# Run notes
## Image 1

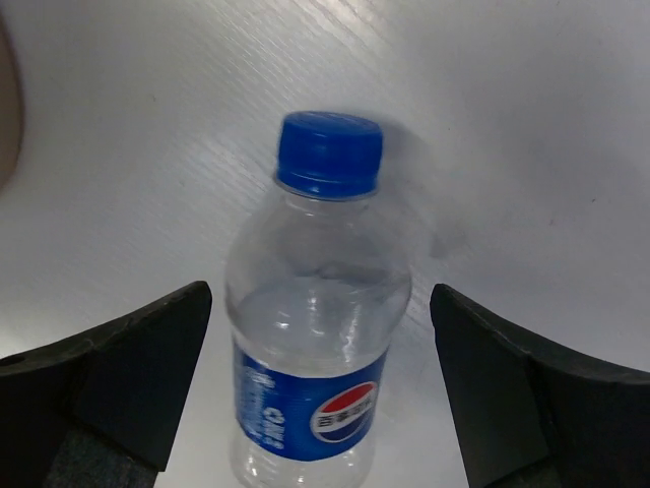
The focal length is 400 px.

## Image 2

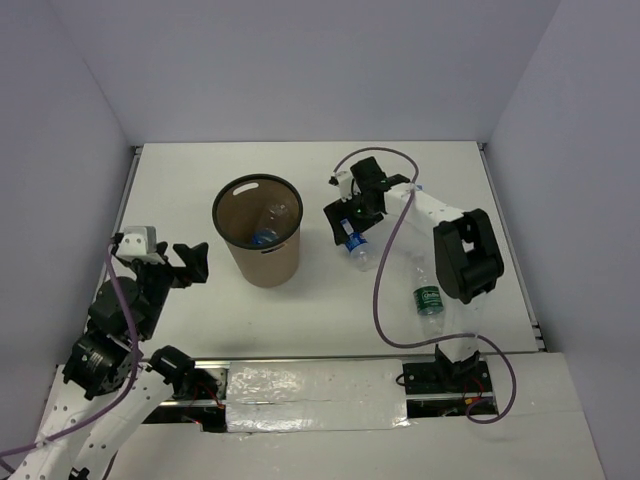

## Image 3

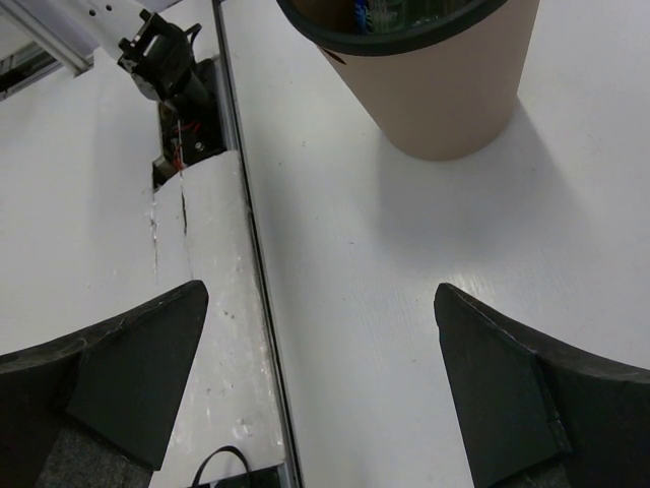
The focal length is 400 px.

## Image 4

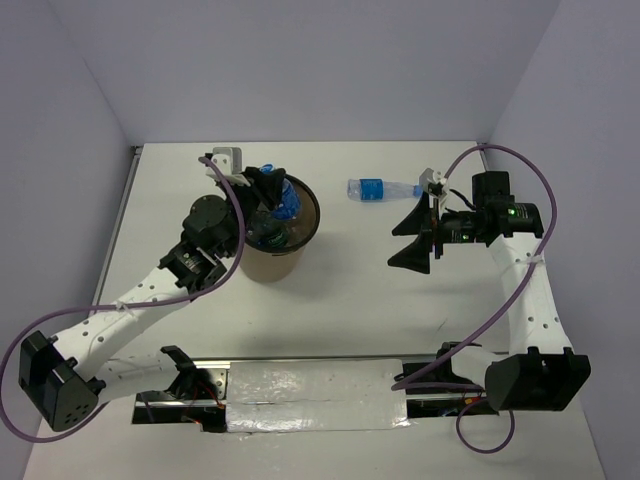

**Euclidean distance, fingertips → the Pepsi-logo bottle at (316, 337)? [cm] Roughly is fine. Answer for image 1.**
About 2 centimeters

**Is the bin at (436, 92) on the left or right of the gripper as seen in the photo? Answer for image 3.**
Right

